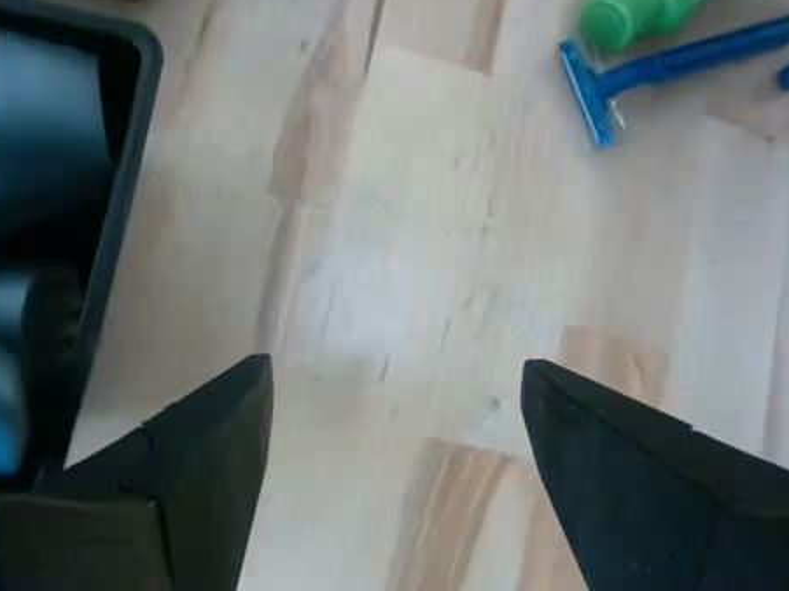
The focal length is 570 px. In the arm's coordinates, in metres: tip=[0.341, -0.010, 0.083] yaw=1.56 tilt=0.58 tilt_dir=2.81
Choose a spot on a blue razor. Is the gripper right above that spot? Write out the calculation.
Blue razor: at (737, 46)
Going straight down, the gripper lands at: (329, 385)
Error right in the image ~ 0.169 m
Error up in the image ~ 0.140 m
Image right, in the arm's axes = (cos(yaw), sin(yaw)) = (cos(1.56), sin(1.56)) = (0.011, 1.000)
Image up, in the arm's axes = (-sin(yaw), cos(yaw)) = (-1.000, 0.011)
Move = error right * image right + error up * image up = 0.169 * (0.011, 1.000) + 0.140 * (-1.000, 0.011) = (-0.138, 0.171) m
Goal = tip + move = (0.341, -0.010) + (-0.138, 0.171) = (0.203, 0.161) m
Length of the move = sqrt((-0.138)**2 + 0.171**2) = 0.220 m
Lined up (within 0.02 m)? 0.220 >= 0.02, so no
